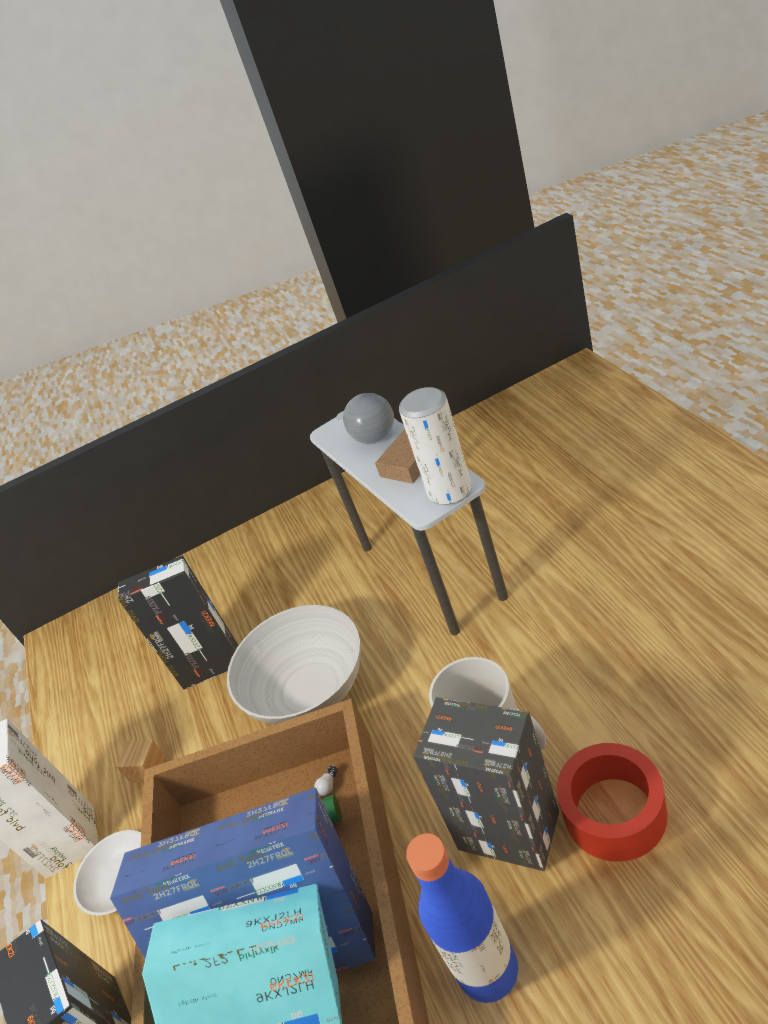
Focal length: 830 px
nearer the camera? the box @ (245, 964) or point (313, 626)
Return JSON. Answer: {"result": "box @ (245, 964)"}
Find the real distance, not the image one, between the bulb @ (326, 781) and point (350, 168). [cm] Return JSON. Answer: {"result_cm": 114.7}
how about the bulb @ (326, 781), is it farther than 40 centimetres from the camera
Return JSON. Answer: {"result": true}
